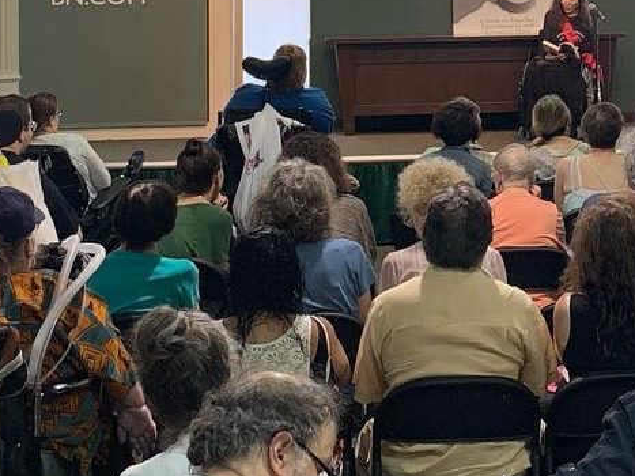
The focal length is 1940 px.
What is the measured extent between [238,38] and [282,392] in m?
12.6

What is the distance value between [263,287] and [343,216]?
202 cm

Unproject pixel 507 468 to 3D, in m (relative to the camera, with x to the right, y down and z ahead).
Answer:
(0.43, 0.52, 4.34)

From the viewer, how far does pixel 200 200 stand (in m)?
6.50

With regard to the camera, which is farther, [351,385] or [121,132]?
[121,132]

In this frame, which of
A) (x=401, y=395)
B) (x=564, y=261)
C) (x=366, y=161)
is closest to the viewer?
(x=401, y=395)

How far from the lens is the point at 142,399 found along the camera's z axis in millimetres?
4345

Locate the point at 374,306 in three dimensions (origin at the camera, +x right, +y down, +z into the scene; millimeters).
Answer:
(135, 162, 4581)

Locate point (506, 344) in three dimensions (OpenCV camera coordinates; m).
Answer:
(0.44, 0.25, 4.51)

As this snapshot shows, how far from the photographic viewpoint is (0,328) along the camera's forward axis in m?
4.26

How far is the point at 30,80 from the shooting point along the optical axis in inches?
575

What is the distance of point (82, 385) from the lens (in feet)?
14.1

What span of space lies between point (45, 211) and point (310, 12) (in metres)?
8.45

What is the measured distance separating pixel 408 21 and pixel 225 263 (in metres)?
8.15

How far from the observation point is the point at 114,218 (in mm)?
5128

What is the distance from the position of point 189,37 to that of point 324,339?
10361mm

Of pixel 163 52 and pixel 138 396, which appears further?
pixel 163 52

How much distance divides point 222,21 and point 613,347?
10.6 m

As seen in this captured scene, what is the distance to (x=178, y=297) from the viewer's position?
5155 mm

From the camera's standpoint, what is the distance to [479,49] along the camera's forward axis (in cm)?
1351

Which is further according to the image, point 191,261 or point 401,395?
point 191,261

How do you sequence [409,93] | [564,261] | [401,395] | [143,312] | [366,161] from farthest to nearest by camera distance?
[409,93], [366,161], [564,261], [143,312], [401,395]

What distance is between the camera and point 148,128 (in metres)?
14.8
